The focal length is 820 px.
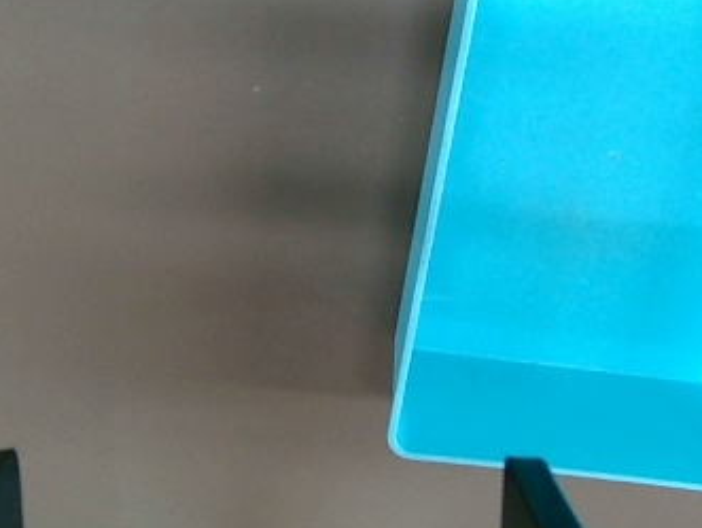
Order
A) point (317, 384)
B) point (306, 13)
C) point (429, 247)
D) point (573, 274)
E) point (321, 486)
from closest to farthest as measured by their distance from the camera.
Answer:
point (429, 247)
point (306, 13)
point (573, 274)
point (317, 384)
point (321, 486)

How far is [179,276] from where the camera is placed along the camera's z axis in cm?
53.1

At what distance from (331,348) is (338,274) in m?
0.055

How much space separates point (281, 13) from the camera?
459mm

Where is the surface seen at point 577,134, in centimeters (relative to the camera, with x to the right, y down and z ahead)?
(13.5, -7.8, 49.1)

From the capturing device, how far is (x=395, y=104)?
48.3cm

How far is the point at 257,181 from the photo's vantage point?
503 mm

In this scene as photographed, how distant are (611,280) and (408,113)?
0.566 ft

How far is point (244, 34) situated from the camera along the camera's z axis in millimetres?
464

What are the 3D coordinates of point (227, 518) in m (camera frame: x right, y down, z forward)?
(-0.091, 0.184, 0.618)

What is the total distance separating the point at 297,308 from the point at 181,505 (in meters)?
0.185

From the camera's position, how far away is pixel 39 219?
0.513 m

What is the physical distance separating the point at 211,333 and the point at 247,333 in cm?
2.4

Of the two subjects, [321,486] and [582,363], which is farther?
[321,486]

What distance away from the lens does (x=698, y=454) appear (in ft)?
1.643

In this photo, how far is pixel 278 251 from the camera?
1.720 ft

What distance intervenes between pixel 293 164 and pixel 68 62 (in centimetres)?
14.6

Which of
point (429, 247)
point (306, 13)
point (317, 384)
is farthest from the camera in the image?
point (317, 384)

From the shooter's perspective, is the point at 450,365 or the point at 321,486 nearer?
the point at 450,365

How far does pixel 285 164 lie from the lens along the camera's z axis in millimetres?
498

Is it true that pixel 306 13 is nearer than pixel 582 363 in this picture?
Yes

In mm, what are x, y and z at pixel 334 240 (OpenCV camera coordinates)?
(-11, -16, 521)

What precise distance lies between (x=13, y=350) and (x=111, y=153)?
0.162 m
